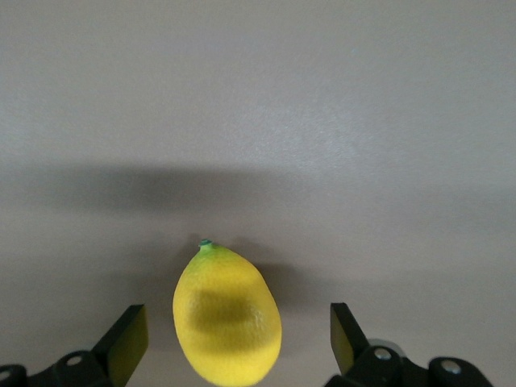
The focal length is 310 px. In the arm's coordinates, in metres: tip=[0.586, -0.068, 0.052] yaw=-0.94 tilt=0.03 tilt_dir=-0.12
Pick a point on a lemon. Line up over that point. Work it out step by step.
Lemon: at (228, 317)
Where the gripper would land: (239, 301)
Offset right in the image ≈ -0.006 m
Offset up in the image ≈ -0.007 m
Image right, in the arm's axes = (cos(yaw), sin(yaw)) = (cos(-0.94), sin(-0.94)) = (0.590, -0.808)
Image up, in the arm's axes = (-sin(yaw), cos(yaw)) = (0.808, 0.590)
Move = offset right × image right + offset up × image up = -0.006 × (0.590, -0.808) + (-0.007) × (0.808, 0.590) = (-0.009, 0.001) m
New position = tip + move = (0.586, -0.068) + (-0.009, 0.001) = (0.577, -0.067) m
Length of the move = √((-0.009)² + 0.001²) = 0.009 m
Lined up already (within 0.02 m)? 0.009 < 0.02, so yes
